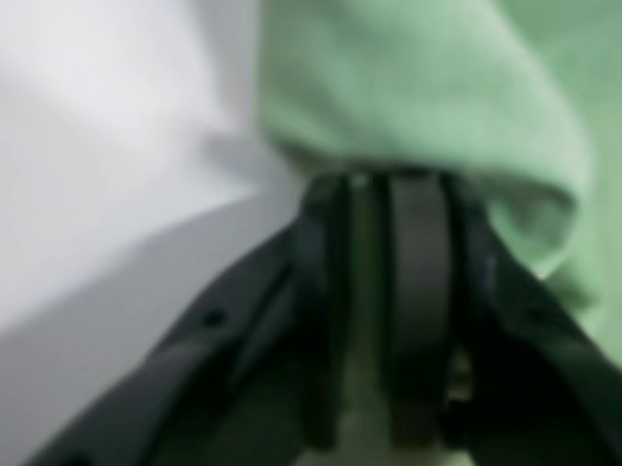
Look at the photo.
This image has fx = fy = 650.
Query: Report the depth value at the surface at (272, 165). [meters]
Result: 0.131 m
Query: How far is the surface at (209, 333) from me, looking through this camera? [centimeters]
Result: 8.5 cm
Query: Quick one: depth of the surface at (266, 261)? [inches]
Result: 3.9 in
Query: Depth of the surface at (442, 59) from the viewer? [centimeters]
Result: 10.9 cm
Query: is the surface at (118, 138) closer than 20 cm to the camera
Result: Yes
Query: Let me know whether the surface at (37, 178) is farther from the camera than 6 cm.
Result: Yes
